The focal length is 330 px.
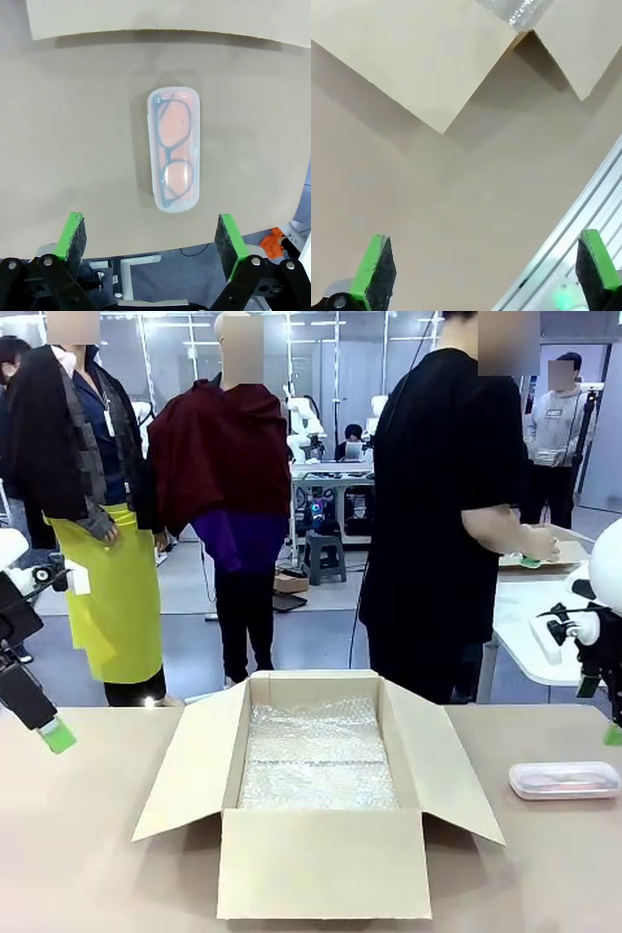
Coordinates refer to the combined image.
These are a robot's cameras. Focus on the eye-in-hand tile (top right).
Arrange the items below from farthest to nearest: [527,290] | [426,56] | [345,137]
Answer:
[527,290] > [345,137] > [426,56]

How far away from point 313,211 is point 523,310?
404 millimetres

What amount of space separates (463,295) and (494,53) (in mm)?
297

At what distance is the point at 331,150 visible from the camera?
15.00 inches

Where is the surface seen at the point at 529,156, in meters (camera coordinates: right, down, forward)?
(0.077, 0.001, 0.400)

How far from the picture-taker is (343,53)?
12.85 inches

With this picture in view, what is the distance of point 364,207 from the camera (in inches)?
15.26

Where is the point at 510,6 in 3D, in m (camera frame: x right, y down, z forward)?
(0.053, -0.183, 0.378)

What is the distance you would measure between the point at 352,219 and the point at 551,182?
0.251m

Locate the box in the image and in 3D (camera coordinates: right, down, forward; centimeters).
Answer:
(400, 35), at (-6.7, -11.9, 30.9)

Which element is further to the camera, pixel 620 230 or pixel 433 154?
pixel 620 230

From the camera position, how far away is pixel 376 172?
387 millimetres

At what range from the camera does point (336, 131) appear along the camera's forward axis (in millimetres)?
380

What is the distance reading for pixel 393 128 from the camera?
38.6 cm

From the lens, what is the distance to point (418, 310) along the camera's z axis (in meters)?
0.399

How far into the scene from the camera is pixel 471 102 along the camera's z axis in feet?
1.285

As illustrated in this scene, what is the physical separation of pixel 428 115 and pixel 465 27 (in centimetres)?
9.6

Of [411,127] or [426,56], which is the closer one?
[426,56]
